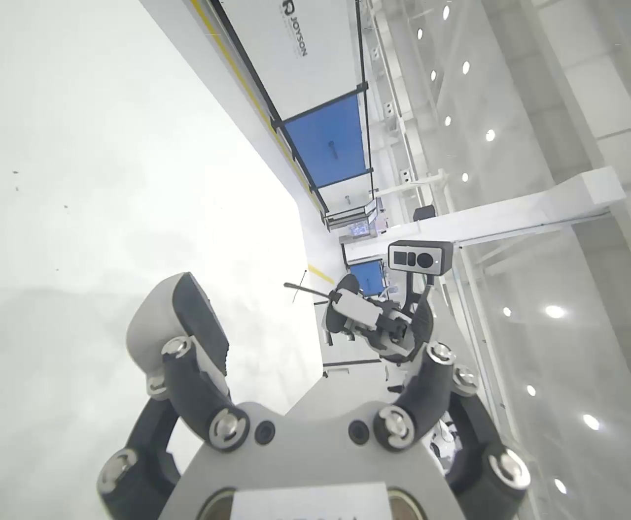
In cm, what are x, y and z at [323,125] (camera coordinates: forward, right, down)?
(197.7, 13.9, -125.0)

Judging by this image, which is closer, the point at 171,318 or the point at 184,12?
the point at 171,318

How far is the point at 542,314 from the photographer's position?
3.006 metres

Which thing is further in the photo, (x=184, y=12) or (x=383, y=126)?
(x=383, y=126)

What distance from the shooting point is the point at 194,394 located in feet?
0.216

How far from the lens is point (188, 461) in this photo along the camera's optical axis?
0.730 ft

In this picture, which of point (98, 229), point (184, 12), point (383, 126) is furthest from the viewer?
point (383, 126)

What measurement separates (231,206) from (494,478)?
40.3cm

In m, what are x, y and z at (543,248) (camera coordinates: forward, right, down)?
(2.901, 3.117, -0.212)

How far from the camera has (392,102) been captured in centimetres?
436.1

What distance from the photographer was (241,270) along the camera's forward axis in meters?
0.382

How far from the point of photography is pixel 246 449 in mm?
55

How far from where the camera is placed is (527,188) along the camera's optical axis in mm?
2895

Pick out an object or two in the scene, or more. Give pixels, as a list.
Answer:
- zip tie [300, 289]

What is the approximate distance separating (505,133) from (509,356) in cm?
346.0

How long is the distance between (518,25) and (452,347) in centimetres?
486.3

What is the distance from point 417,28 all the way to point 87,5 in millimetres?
6278

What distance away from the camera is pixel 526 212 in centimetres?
260.9
